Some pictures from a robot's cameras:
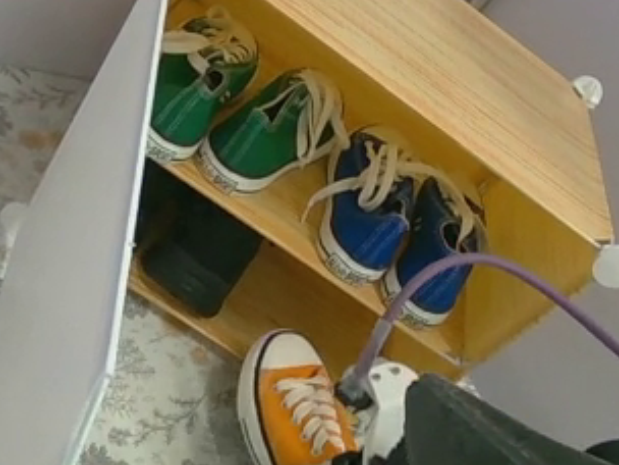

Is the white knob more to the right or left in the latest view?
right
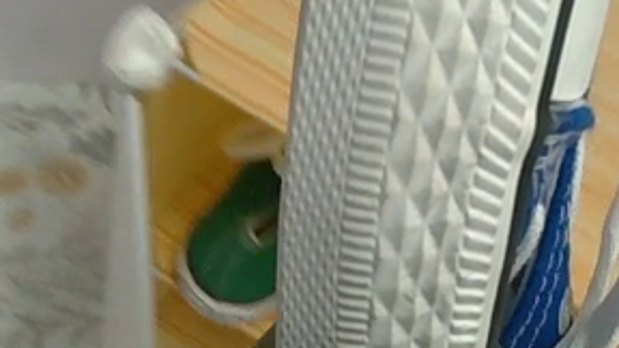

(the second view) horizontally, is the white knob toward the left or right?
left
